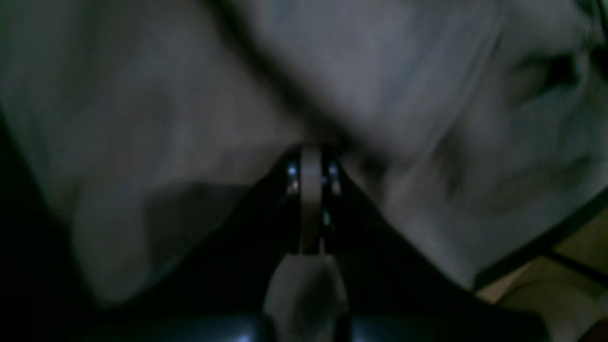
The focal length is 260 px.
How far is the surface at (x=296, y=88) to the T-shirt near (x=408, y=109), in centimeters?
approx. 5.0cm
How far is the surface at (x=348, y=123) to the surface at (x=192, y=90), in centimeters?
approx. 6.1cm
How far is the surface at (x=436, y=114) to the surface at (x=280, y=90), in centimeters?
approx. 7.1cm
